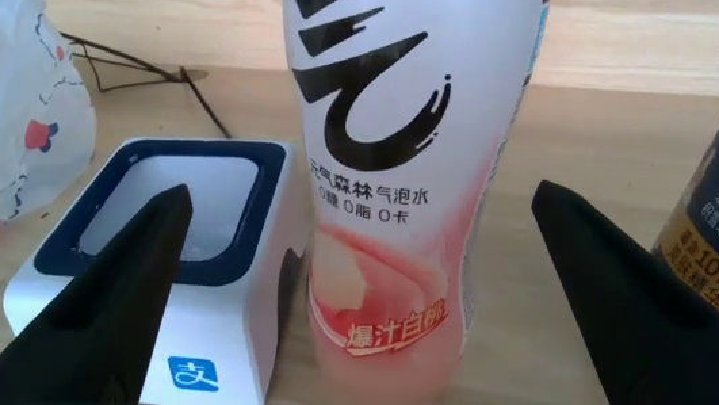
Q1. What is the true 3D distance from the point at column 230, row 306 to the point at column 233, row 260? Give it in cm.
A1. 1.9 centimetres

Q2. How far does the point at column 298, row 241 lie from the point of view of this shot? Give it in cm.
A2. 21.2 centimetres

Q3. What's the depth to the point at column 233, row 260? Give it in cm.
A3. 15.3 centimetres

Q4. I'm trying to tell which is farther from the camera, the point at column 633, row 268 or the point at column 267, row 81.
A4. The point at column 267, row 81

Q5. How far off is the point at column 517, row 301 from whoever took this picture? Give it in cm.
A5. 23.3 centimetres

Q6. Using depth, how far is the point at column 298, row 241 from the point at column 633, row 268? Give it in cm.
A6. 14.6 centimetres

Q7. For my depth test, please say which of the point at column 57, row 57 and the point at column 230, row 306 is the farther object.
A7. The point at column 57, row 57

